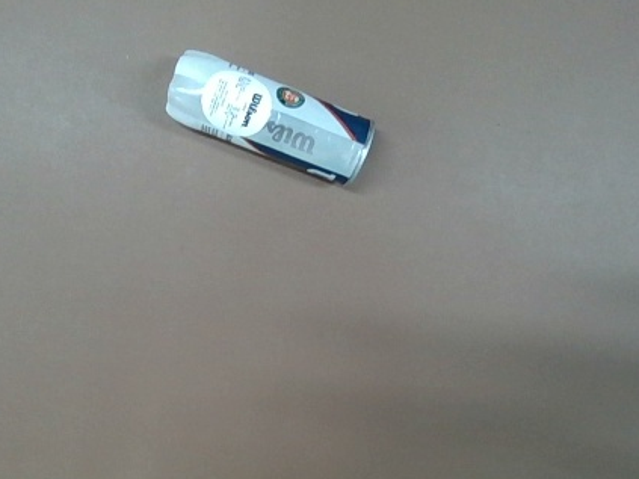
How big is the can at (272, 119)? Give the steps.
Real size ≈ 20.8 cm
Edge pixels: (173, 80), (365, 157)
Size in pixels = √((365 − 173)² + (157 − 80)²) = 207 px
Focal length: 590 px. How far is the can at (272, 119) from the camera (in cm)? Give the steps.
Distance from the camera = focal length × real size / size in pixels = 590 × 20.8 / 207 = 59.3 cm
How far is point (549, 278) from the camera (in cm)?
71.3
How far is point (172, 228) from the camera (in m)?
0.68
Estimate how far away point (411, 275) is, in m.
0.70
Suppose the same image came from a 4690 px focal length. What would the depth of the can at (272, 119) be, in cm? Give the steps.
Distance from the camera = focal length × real size / size in pixels = 4690 × 20.8 / 207 = 471.3 cm
